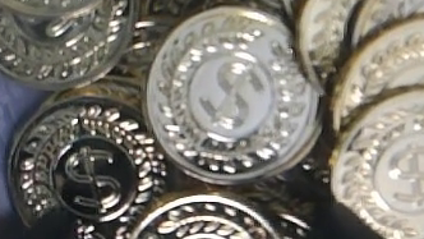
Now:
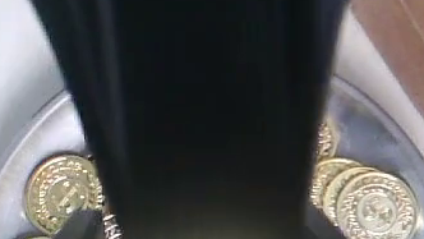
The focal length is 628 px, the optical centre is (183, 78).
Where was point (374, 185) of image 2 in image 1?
out of view
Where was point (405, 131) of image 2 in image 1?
out of view
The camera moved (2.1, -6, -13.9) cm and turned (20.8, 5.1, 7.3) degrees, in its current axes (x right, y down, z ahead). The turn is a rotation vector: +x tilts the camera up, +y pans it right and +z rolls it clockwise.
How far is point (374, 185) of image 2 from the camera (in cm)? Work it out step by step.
In image 1: out of view, so can't triangulate
Estimated depth ≈ 27.1 cm
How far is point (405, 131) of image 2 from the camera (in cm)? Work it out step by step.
In image 1: out of view, so can't triangulate
Estimated depth ≈ 28.1 cm
